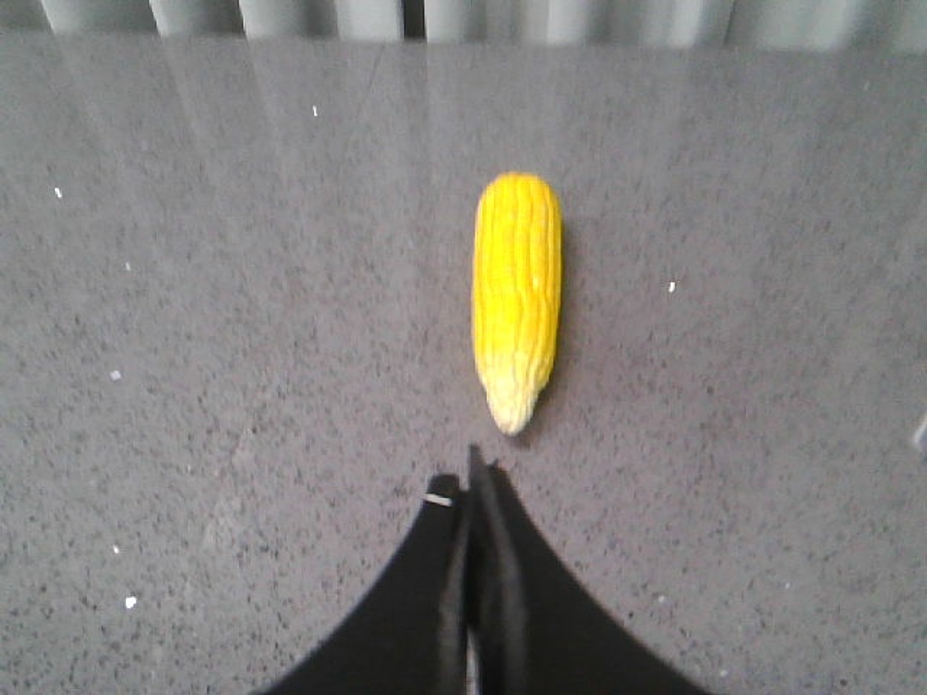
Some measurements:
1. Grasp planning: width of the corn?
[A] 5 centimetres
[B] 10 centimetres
A
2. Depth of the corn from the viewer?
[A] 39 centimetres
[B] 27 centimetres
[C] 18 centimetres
A
